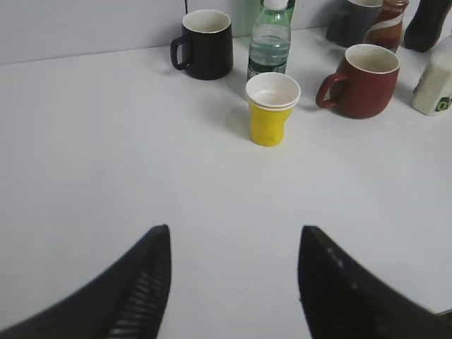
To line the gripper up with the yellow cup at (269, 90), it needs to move 2.2 in right.
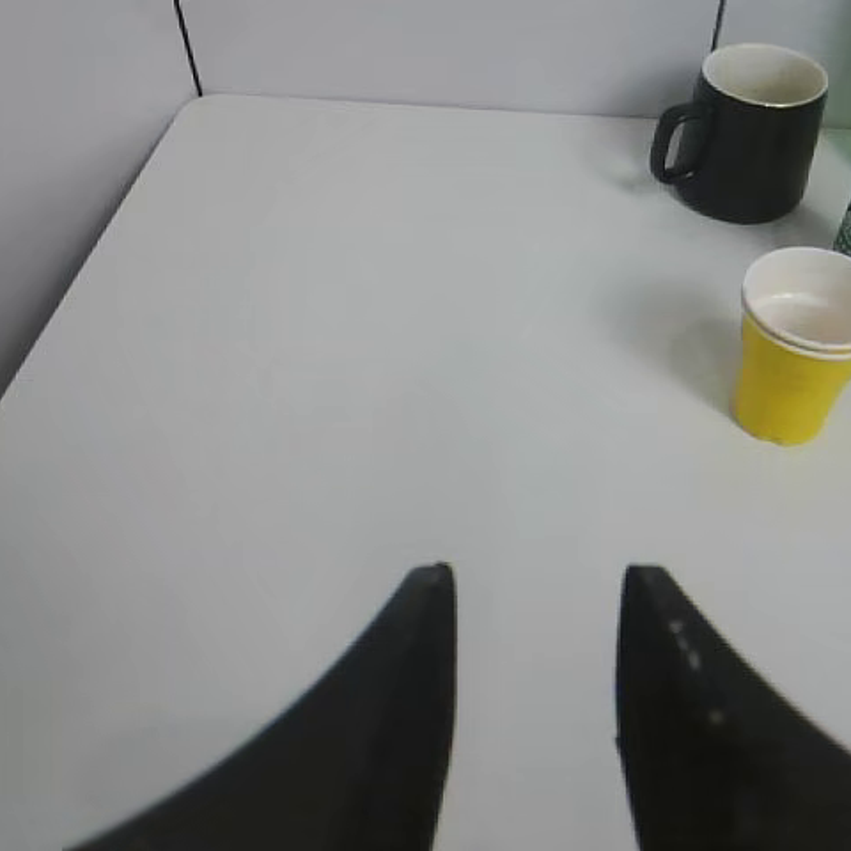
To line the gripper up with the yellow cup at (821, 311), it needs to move 5.8 in right.
